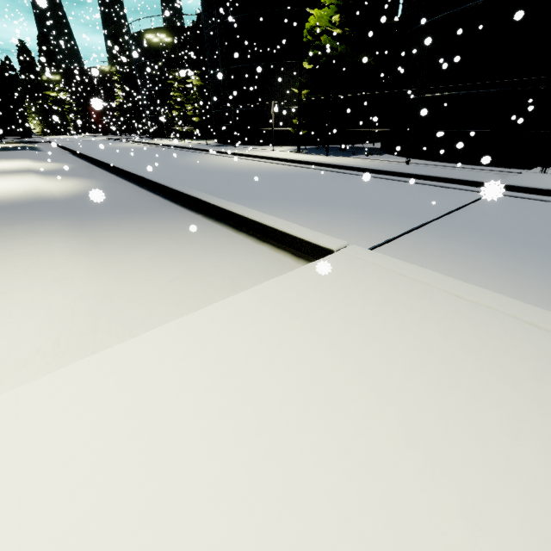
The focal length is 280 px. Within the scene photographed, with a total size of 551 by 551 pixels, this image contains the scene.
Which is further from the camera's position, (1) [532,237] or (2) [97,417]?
(1) [532,237]

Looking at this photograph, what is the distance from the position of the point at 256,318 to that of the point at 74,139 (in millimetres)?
55966

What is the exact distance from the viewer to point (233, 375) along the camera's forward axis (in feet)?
7.00

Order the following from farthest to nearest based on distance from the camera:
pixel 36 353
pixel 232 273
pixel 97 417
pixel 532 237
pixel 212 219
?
pixel 212 219 → pixel 532 237 → pixel 232 273 → pixel 36 353 → pixel 97 417

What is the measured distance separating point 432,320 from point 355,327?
0.78 meters

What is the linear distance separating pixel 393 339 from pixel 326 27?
20874 mm

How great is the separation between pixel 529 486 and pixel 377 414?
0.79 m

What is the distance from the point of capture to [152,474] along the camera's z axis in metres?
1.53

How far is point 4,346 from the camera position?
2701mm

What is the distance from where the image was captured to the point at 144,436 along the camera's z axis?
5.66ft

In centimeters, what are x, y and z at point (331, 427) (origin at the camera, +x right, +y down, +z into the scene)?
(36, 96, 175)

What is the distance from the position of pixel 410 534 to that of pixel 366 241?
4424 millimetres

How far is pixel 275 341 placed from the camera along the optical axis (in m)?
2.44

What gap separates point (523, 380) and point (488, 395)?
1.19ft

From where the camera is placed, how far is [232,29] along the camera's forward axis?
22234mm

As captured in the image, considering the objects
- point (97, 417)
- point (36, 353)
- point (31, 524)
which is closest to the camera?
point (31, 524)

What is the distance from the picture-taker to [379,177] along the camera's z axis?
10859mm

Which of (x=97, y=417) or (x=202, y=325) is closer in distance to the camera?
(x=97, y=417)

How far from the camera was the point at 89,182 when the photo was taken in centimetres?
1191

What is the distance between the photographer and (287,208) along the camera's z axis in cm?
720

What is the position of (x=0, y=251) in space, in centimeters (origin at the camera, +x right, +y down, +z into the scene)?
(-472, -41, 472)

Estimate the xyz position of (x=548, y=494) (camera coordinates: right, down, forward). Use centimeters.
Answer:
(141, 113, 142)

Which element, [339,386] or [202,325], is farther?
[202,325]
